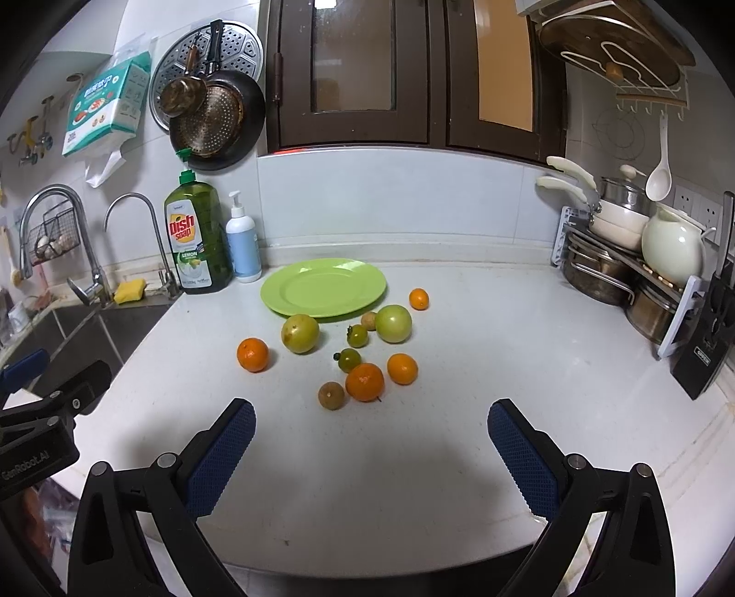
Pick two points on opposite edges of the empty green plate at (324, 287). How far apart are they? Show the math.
Actual size: about 21.7 cm
Edge pixels: (261, 300), (385, 277)
Size in pixels = sqrt((385 - 261)^2 + (300 - 277)^2) = 126 px
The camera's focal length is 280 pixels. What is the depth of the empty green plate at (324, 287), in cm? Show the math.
Distance = focal length * actual size / size in pixels = 280 * 21.7 / 126 = 48.2 cm
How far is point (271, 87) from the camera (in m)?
0.436
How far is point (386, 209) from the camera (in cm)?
56.9
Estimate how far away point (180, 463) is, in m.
0.062
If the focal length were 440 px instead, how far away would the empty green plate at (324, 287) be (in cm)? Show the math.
Distance = focal length * actual size / size in pixels = 440 * 21.7 / 126 = 75.8 cm
